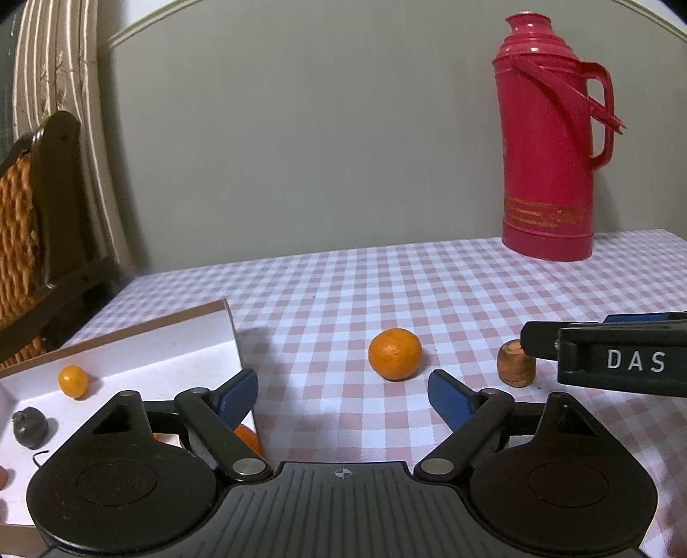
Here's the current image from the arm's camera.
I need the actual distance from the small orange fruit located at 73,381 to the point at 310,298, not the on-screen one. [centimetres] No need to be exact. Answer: ~28 centimetres.
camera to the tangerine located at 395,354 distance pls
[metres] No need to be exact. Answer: ~0.22 metres.
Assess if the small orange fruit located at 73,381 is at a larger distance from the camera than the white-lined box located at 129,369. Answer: No.
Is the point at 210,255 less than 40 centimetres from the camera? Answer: No.
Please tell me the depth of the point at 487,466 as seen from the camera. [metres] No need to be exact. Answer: ~0.06 metres.
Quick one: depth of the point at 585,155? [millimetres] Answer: ~302 millimetres.
